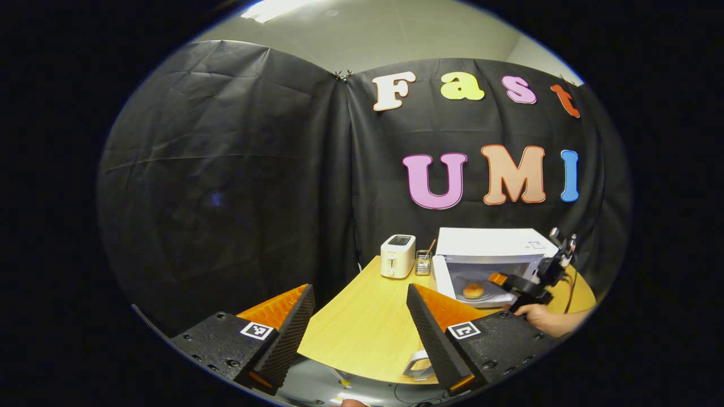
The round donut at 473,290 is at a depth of 44.9 centimeters.
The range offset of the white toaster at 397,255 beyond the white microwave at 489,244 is 22.4 centimeters.
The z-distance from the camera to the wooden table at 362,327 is 40.2 centimeters.
